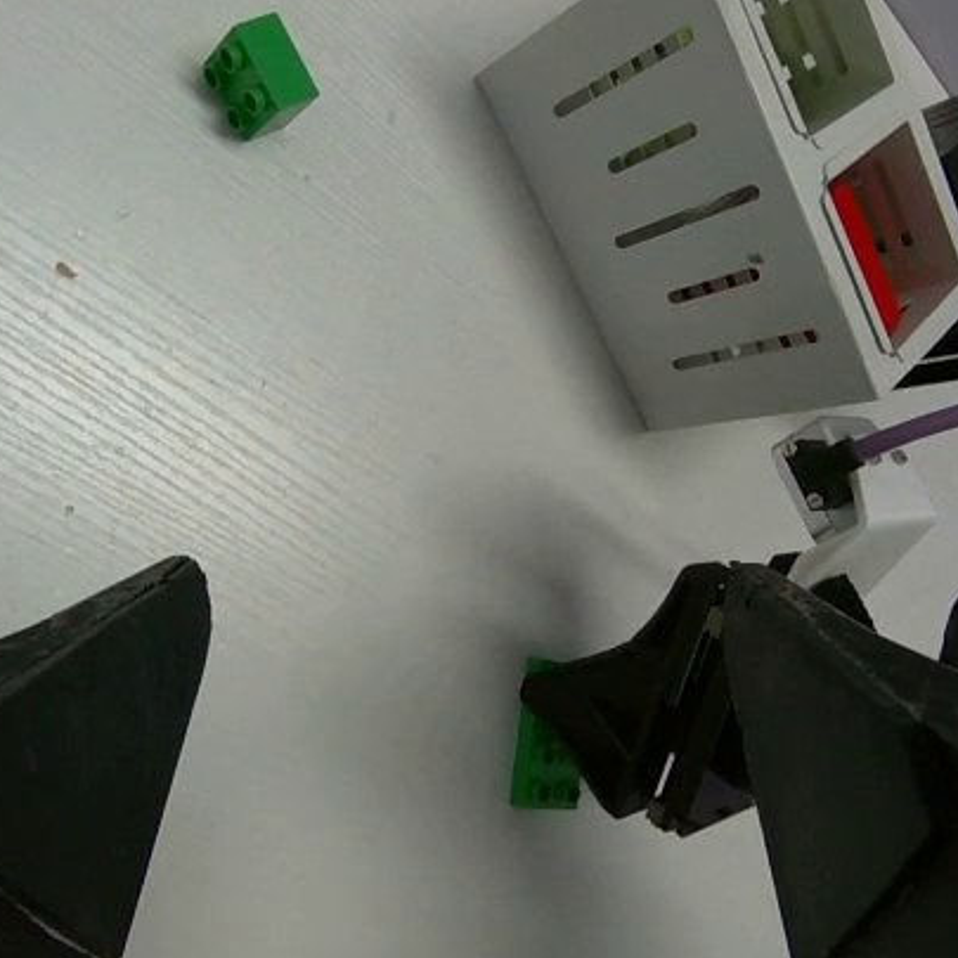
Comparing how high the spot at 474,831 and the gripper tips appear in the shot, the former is lower.
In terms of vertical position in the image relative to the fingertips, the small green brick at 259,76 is further up.
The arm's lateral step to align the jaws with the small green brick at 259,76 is 7.9 cm left.
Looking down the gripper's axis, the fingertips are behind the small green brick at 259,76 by 23.2 cm.
